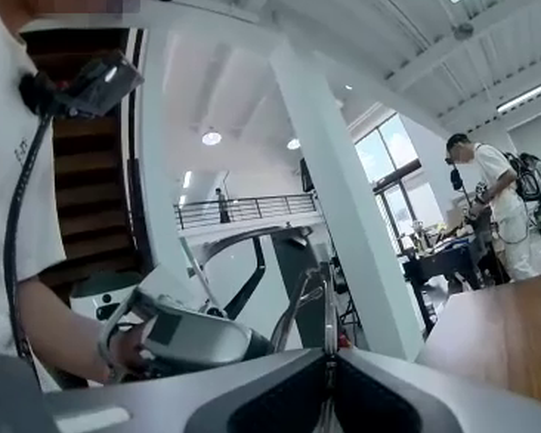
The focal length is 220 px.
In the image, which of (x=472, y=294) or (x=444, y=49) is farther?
(x=444, y=49)

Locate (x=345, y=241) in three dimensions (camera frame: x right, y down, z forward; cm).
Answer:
(39.3, 13.2, 113.2)

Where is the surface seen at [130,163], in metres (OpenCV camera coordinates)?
(-1.421, -0.542, 2.195)

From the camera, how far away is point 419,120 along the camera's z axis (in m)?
2.839

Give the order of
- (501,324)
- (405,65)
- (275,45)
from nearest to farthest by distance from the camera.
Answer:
(501,324) < (275,45) < (405,65)

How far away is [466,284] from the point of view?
46.04 inches

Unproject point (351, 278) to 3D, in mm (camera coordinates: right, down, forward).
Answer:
(429, 339, 1123)

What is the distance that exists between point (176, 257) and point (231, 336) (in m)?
0.816

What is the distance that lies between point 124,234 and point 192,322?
2385 millimetres

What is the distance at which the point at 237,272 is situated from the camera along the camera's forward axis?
1.201 m

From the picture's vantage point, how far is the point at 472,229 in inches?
56.75

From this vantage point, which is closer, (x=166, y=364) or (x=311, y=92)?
(x=166, y=364)

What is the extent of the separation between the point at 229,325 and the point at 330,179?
115.0 centimetres

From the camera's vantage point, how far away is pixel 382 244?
3.399 feet

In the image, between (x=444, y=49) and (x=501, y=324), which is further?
(x=444, y=49)

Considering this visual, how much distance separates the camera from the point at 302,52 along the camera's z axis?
1.419 metres

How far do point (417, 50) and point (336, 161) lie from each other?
7.070 feet

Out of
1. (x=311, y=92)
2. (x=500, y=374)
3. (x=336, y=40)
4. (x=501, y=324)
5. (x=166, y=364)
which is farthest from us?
(x=336, y=40)

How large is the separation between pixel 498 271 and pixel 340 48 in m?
2.767

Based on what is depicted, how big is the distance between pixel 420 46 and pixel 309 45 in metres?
1.424

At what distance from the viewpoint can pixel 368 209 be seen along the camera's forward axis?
42.86 inches

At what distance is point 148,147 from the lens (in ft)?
3.122

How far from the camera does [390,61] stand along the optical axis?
6.706ft
